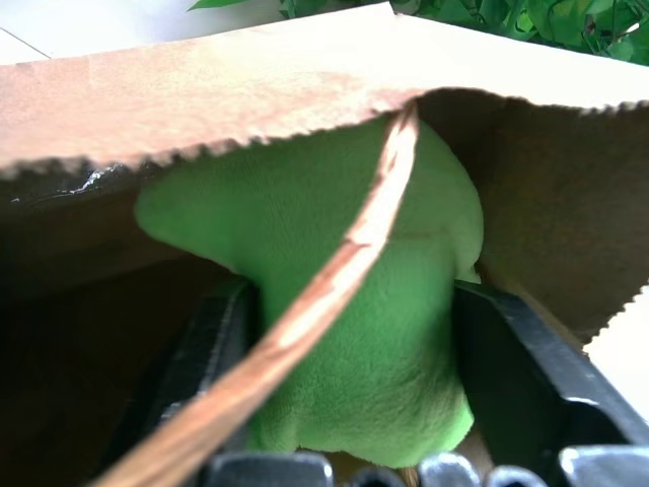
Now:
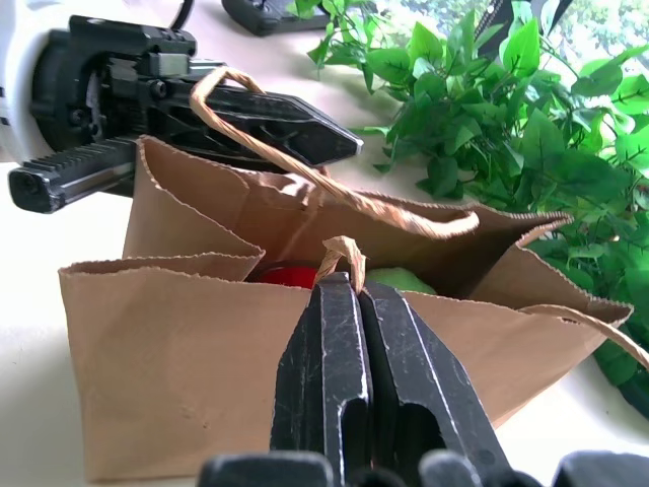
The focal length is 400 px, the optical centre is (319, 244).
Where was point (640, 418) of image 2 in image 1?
out of view
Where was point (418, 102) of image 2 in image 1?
out of view
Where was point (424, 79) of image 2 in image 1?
out of view
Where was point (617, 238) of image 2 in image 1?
[638, 19]
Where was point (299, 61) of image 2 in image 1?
out of view
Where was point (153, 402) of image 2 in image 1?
out of view
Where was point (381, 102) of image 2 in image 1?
out of view
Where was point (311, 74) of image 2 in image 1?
out of view
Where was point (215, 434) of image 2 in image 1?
out of view
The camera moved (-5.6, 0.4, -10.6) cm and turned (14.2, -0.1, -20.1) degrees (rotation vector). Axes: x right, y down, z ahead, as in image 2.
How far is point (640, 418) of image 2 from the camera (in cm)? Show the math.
In image 1: out of view, so can't triangulate
Depth by eye: about 31.4 cm
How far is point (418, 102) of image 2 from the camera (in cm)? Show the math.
In image 1: out of view, so can't triangulate
Depth by eye: about 42.9 cm
